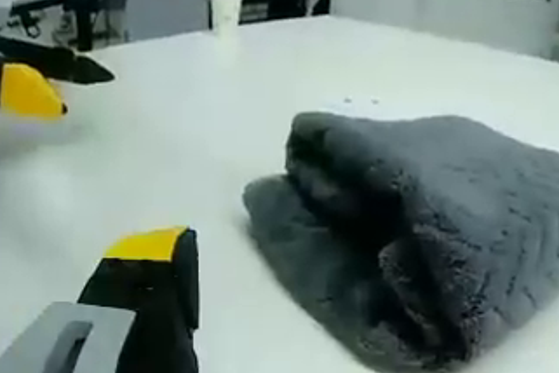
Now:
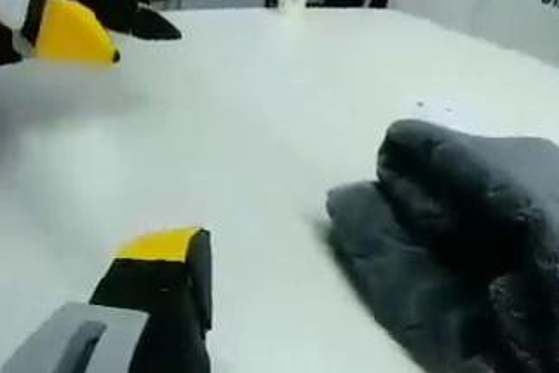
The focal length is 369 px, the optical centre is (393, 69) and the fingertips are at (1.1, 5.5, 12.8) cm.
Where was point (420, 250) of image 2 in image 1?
[325, 230]
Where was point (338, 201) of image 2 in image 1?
[252, 194]
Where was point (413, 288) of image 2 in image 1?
[322, 266]
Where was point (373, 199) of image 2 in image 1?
[284, 190]
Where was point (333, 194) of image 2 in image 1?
[248, 189]
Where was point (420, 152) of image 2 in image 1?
[314, 140]
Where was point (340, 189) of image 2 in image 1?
[254, 184]
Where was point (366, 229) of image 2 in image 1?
[278, 218]
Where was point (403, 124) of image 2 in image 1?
[301, 117]
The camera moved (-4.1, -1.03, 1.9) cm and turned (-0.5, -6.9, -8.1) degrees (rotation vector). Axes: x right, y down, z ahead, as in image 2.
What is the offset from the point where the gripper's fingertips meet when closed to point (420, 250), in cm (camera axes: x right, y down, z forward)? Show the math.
In image 1: (325, 230)
Lens distortion: too large to triangulate
Estimated depth ~ 17.5 cm
Right of the camera ~ 1.4 cm
Down from the camera ~ 9.4 cm
Offset = (right, down, depth) - fingertips = (1.4, 9.4, 17.5) - (1.1, 5.5, 12.8) = (0.3, 3.9, 4.7) cm
Between the fingers? no
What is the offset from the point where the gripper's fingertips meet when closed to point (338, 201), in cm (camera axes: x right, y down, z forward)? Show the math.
In image 1: (252, 194)
Lens distortion: too large to triangulate
Estimated depth ~ 20.4 cm
Right of the camera ~ -3.2 cm
Down from the camera ~ 7.7 cm
Offset = (right, down, depth) - fingertips = (-3.2, 7.7, 20.4) - (1.1, 5.5, 12.8) = (-4.3, 2.2, 7.6) cm
Between the fingers? no
